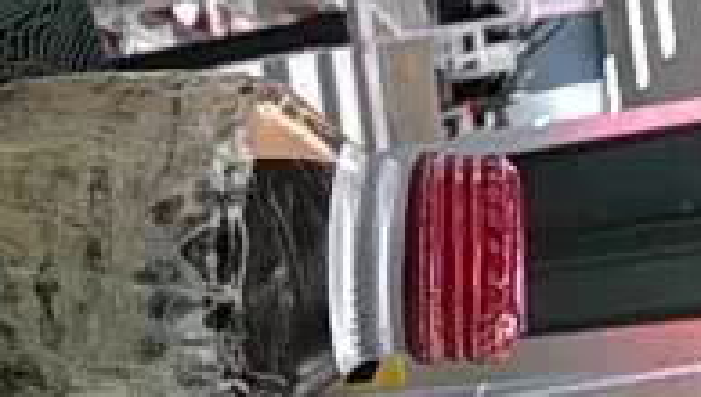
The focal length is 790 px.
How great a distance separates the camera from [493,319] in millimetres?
135

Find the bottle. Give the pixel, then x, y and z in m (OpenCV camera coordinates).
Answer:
(74, 258), at (-0.042, 0.009, 0.123)

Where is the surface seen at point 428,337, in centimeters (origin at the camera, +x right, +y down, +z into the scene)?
(1.4, 2.4, 13.5)

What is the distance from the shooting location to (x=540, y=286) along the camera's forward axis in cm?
137.1

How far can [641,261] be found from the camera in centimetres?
131.9

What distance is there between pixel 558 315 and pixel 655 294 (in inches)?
6.94

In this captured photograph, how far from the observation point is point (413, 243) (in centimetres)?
13.5

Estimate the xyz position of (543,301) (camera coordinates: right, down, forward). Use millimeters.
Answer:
(351, 187, 1392)

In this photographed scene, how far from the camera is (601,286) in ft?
4.46

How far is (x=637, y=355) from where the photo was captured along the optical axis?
200.7 cm

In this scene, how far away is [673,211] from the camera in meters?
1.28

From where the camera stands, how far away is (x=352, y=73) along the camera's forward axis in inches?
224.43
